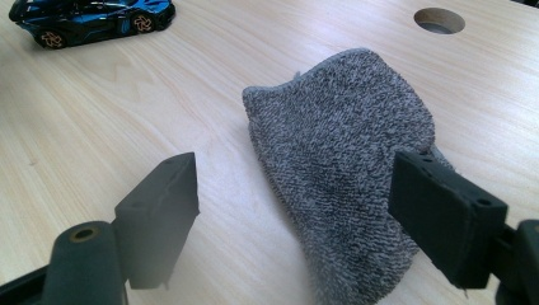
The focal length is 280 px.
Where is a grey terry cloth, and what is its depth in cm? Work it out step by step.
Position in the image: (333, 121)
Opposite edges: (316, 67), (401, 276)
Apparent span = sqrt((401 - 316)^2 + (276 - 67)^2) = 226 px
Actual span ≈ 13.2 cm
Depth = focal length * actual span / apparent span = 280 * 13.2 / 226 = 16.4 cm
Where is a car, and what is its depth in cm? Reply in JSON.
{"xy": [64, 23], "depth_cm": 26.9}
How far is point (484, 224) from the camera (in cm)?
6.4
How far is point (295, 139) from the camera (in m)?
0.17
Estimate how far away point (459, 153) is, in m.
0.19
